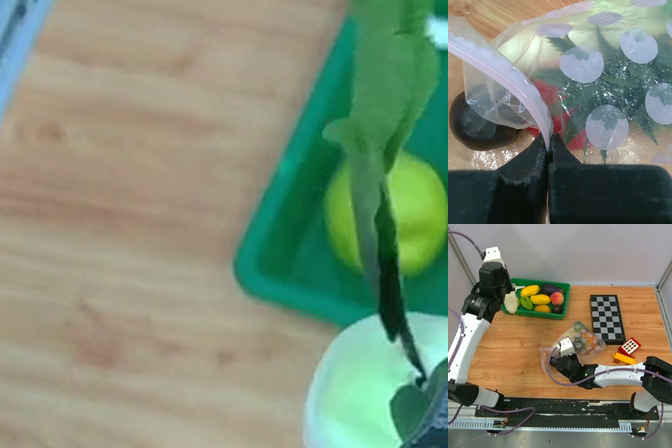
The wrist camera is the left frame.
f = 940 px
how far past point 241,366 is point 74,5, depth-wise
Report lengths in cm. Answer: Around 12.2 cm deeper.
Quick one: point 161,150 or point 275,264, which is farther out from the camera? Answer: I'd go with point 161,150.
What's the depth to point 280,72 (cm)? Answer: Depth: 62.0 cm.
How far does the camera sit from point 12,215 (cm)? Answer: Roughly 61.1 cm.
